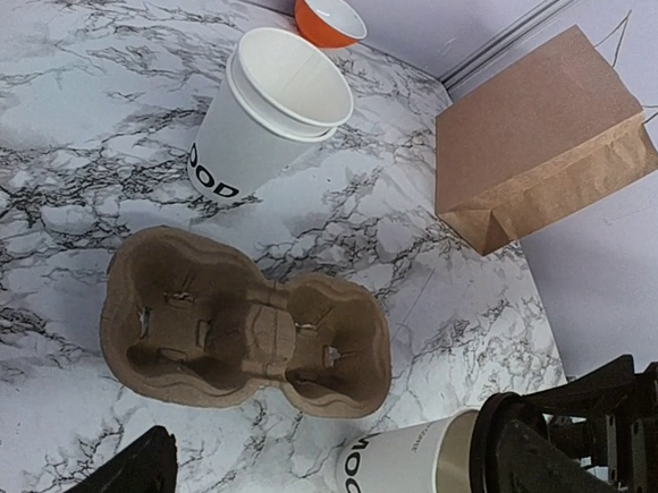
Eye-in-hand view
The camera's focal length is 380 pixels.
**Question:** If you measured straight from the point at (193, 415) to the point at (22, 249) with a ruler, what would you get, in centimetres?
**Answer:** Roughly 15.8 cm.

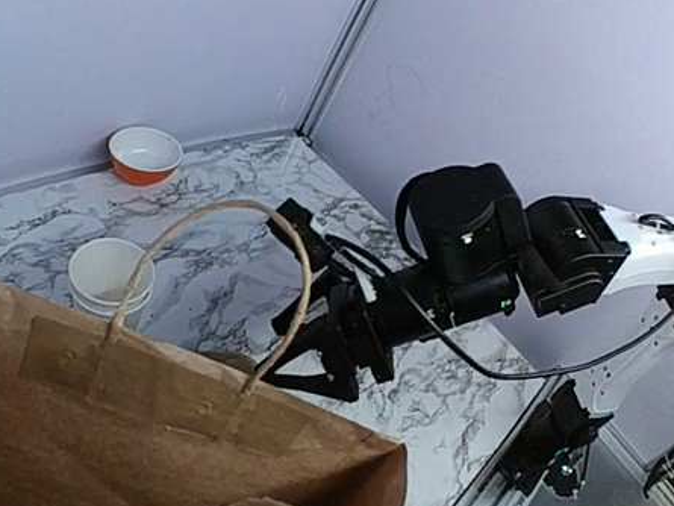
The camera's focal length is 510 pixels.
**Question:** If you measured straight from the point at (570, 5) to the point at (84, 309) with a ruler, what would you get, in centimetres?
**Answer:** Roughly 81.1 cm.

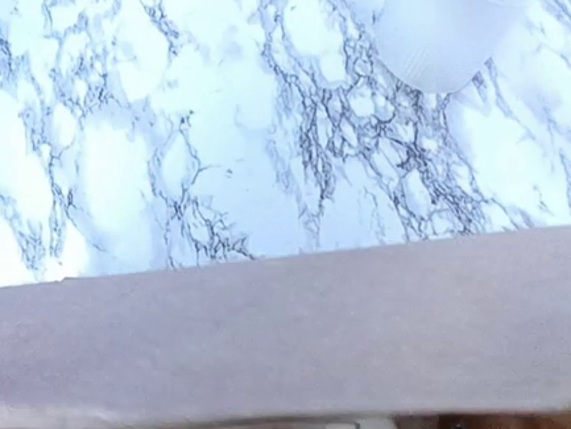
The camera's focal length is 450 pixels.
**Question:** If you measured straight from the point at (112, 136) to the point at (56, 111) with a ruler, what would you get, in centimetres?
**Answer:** Roughly 6.5 cm.

